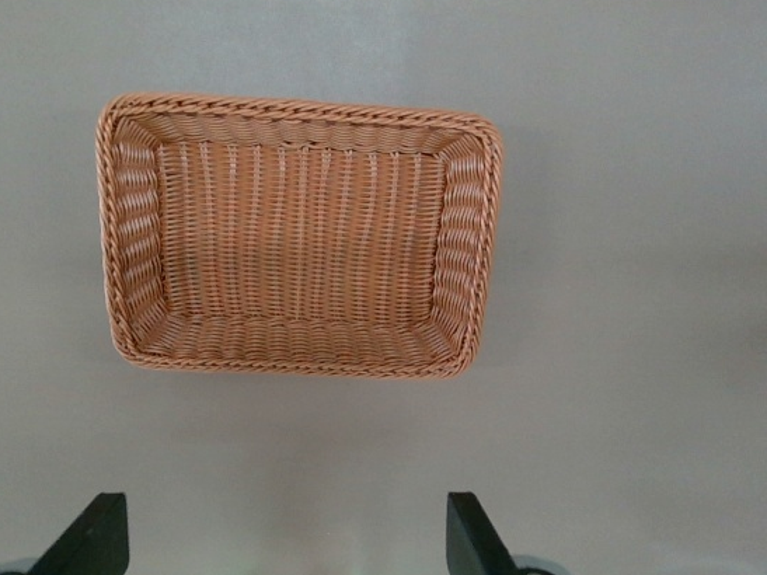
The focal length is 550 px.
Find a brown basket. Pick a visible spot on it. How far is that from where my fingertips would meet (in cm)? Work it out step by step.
Where the fingertips would meet: at (288, 504), depth: about 16.4 cm
Brown basket: at (285, 236), depth: about 53.4 cm
Forward = object depth - fingertip depth = 53.4 - 16.4 = 37.0 cm
Right of the fingertips: about -2.6 cm
Down from the fingertips: about -12.4 cm
Total distance = sqrt(forward^2 + right^2 + down^2) = sqrt(37.0^2 + (-2.6)^2 + (-12.4)^2) = 39.1 cm
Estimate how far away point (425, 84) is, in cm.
50.2
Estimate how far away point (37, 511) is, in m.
0.617
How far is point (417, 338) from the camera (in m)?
0.552
